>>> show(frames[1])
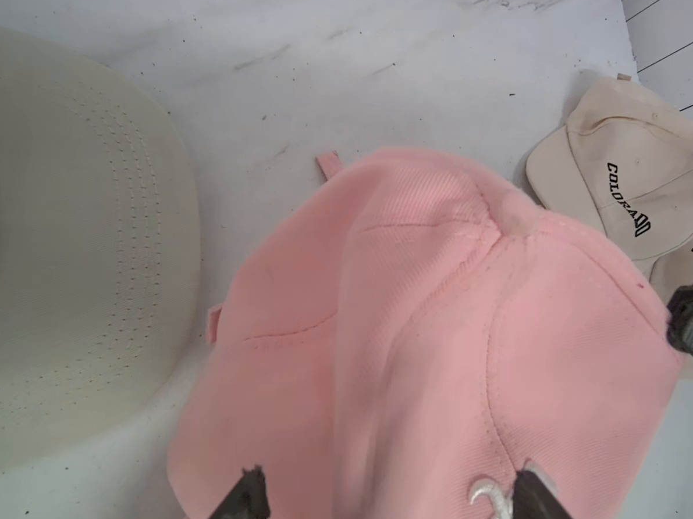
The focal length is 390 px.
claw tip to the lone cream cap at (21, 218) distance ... 17.1 cm
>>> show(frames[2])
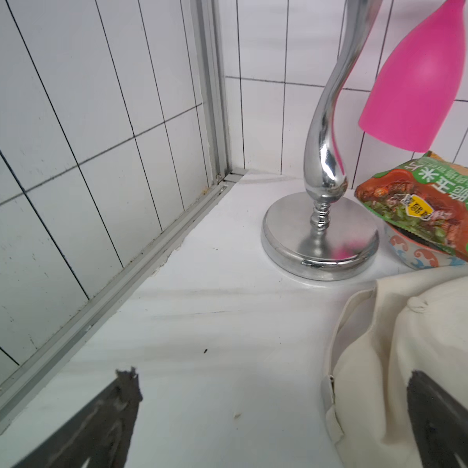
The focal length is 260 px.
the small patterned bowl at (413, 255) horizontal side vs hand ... right
